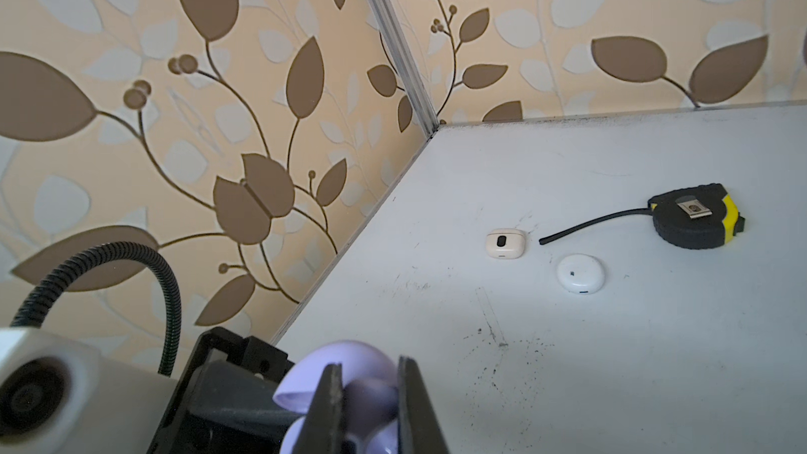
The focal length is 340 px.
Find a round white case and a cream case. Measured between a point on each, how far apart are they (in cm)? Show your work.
Round white case: pixel (581, 274), depth ≈ 40.3 cm
Cream case: pixel (506, 244), depth ≈ 48.1 cm
Difference in the image plane ≈ 6.1 cm
Depth difference = 48.1 − 40.3 = 7.8 cm
Distance = √(difference in the image plane² + depth difference²) = √(6.1² + 7.8²) = 9.9 cm
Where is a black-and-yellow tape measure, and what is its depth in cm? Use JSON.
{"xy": [695, 222], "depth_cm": 36.9}
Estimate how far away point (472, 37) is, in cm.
69.7
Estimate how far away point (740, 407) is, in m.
0.278
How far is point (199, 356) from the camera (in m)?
0.175
